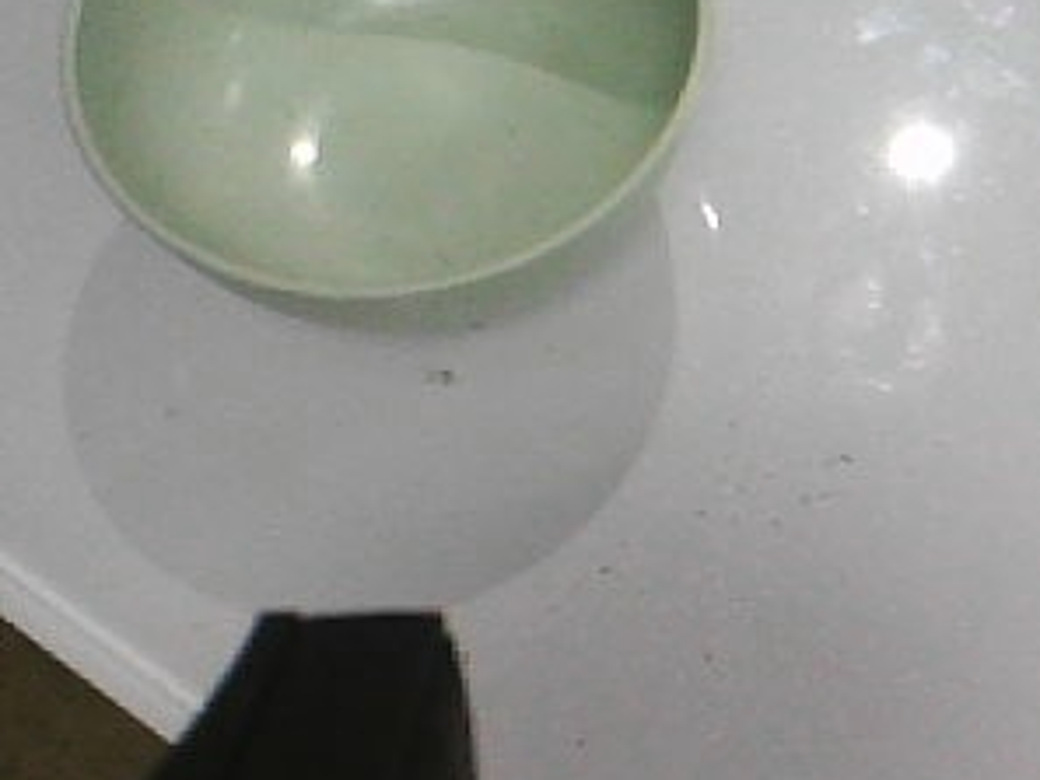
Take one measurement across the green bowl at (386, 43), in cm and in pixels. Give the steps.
True span ~ 13.1 cm
Edges: (71, 36), (702, 36)
Apparent span = 702 - 71 = 631 px
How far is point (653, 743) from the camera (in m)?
0.35
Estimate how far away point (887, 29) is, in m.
0.43
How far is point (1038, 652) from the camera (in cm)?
36.0
